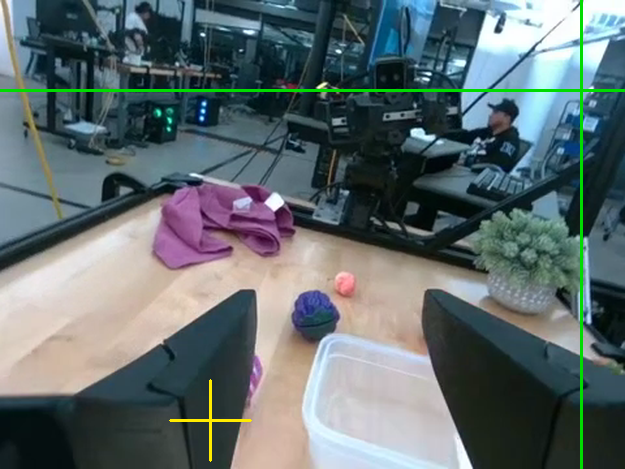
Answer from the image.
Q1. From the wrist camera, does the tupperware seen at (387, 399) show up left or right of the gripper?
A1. Right.

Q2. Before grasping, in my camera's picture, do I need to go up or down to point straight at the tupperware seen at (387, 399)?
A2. Down.

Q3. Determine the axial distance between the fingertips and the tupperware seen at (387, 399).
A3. Around 0.208 m.

